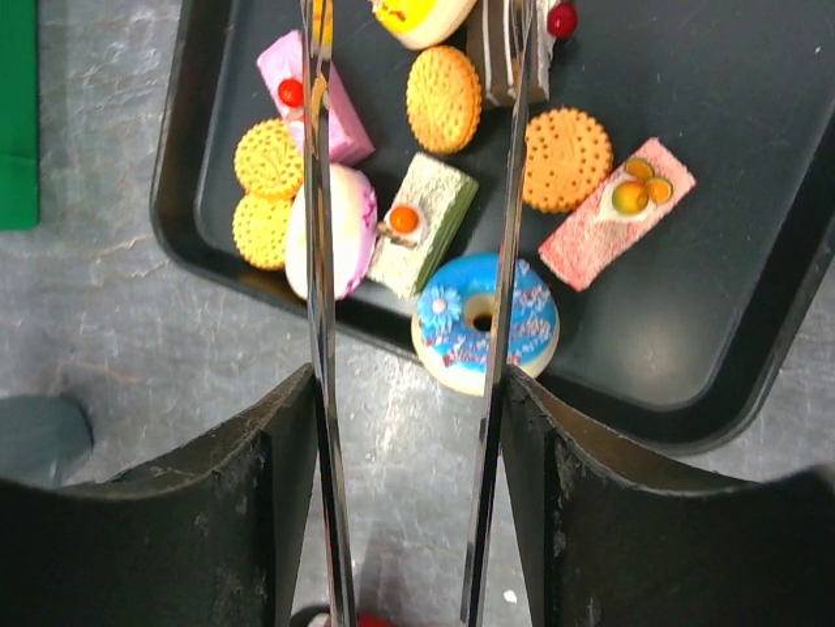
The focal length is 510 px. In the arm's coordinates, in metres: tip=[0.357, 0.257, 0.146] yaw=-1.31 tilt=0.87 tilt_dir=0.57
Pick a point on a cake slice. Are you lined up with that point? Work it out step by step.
Cake slice: at (279, 62)
Spot straight below the gripper: (470, 342)
Error right in the image ≈ -0.102 m
Error up in the image ≈ 0.138 m
Image right, in the arm's axes = (cos(yaw), sin(yaw)) = (cos(-1.31), sin(-1.31)) = (0.258, -0.966)
Image up, in the arm's axes = (-sin(yaw), cos(yaw)) = (0.966, 0.258)
Move = error right × image right + error up × image up = -0.102 × (0.258, -0.966) + 0.138 × (0.966, 0.258) = (0.107, 0.134) m
New position = tip + move = (0.357, 0.257) + (0.107, 0.134) = (0.464, 0.391) m
Distance to move = √(0.107² + 0.134²) = 0.171 m
Lined up (within 0.02 m)? 0.171 ≥ 0.02, so no
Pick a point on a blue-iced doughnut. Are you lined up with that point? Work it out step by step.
Blue-iced doughnut: at (459, 294)
Spot straight below the gripper: (470, 342)
Error right in the image ≈ -0.008 m
Error up in the image ≈ 0.021 m
Image right, in the arm's axes = (cos(yaw), sin(yaw)) = (cos(-1.31), sin(-1.31)) = (0.258, -0.966)
Image up, in the arm's axes = (-sin(yaw), cos(yaw)) = (0.966, 0.258)
Move = error right × image right + error up × image up = -0.008 × (0.258, -0.966) + 0.021 × (0.966, 0.258) = (0.018, 0.013) m
New position = tip + move = (0.357, 0.257) + (0.018, 0.013) = (0.375, 0.270) m
Distance to move = √(0.018² + 0.013²) = 0.022 m
Lined up (within 0.02 m)? 0.022 ≥ 0.02, so no
